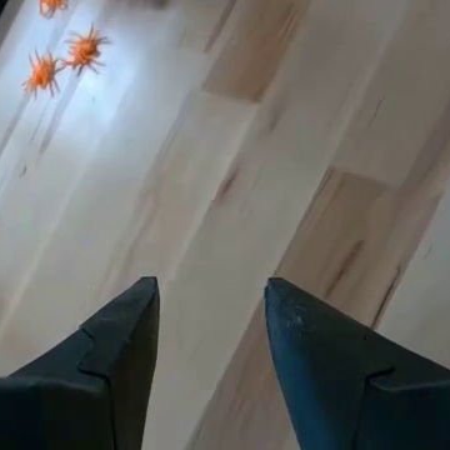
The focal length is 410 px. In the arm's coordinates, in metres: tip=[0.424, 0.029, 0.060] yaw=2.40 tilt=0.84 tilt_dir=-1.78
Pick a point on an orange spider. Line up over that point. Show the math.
Orange spider: at (85, 44)
Spot straight below the gripper: (286, 324)
Gap right in the picture ≈ -0.117 m
Gap up in the picture ≈ 0.195 m
Picture right, in the arm's axes = (cos(yaw), sin(yaw)) = (cos(2.40), sin(2.40)) = (-0.737, 0.675)
Picture up, in the arm's axes = (-sin(yaw), cos(yaw)) = (-0.675, -0.737)
Move = gap right · picture right + gap up · picture up = -0.117 · (-0.737, 0.675) + 0.195 · (-0.675, -0.737) = (-0.045, -0.223) m
New position = tip + move = (0.424, 0.029) + (-0.045, -0.223) = (0.379, -0.194) m
Distance to move = √((-0.045)² + (-0.223)²) = 0.227 m
Lined up before the move (within 0.02 m)? 0.227 ≥ 0.02, so no
